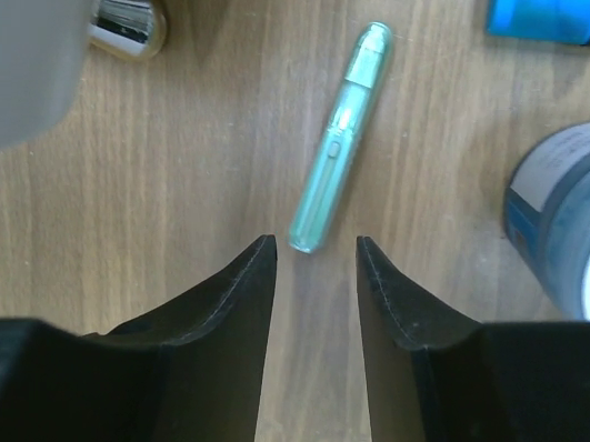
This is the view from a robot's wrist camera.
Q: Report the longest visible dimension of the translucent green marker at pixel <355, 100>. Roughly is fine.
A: That's around 0.08 metres.
